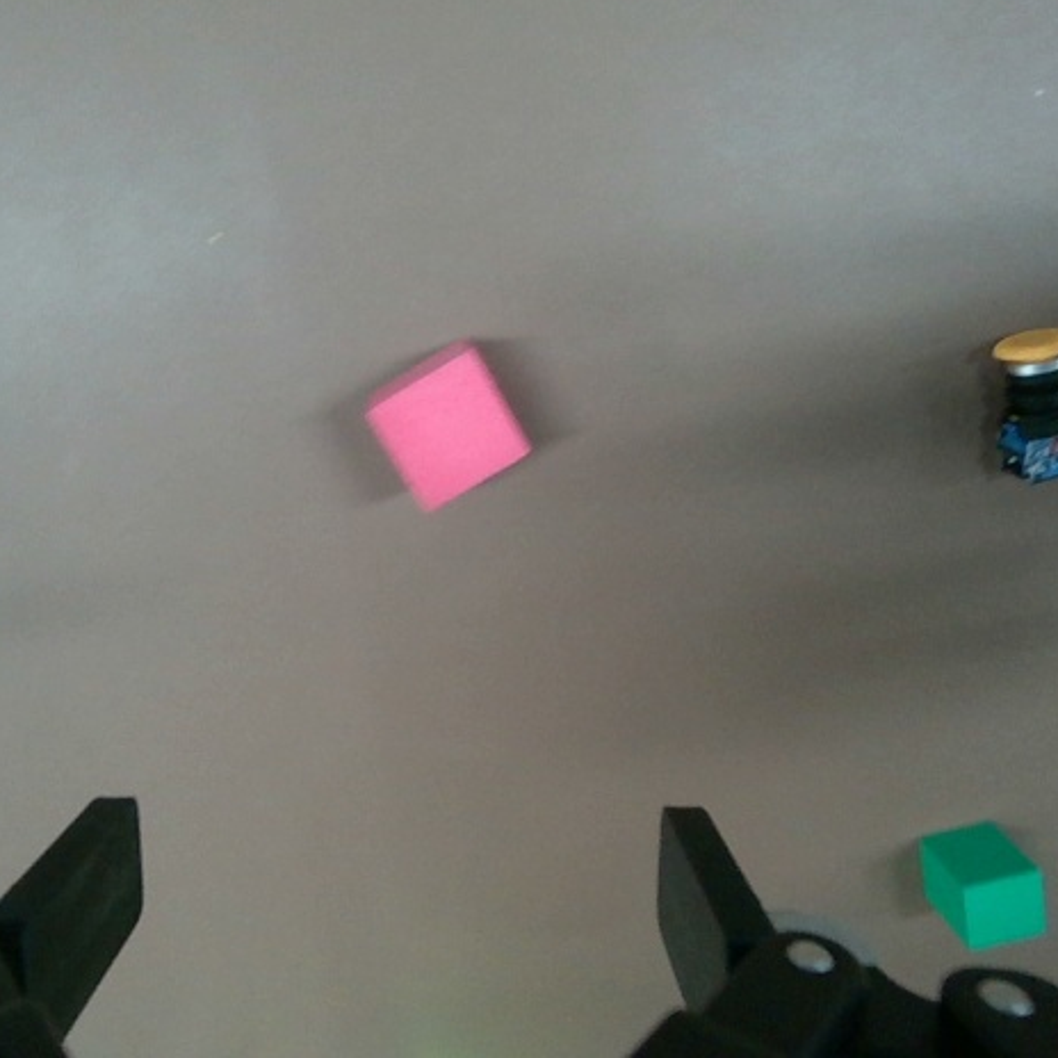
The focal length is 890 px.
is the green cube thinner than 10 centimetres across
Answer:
Yes.
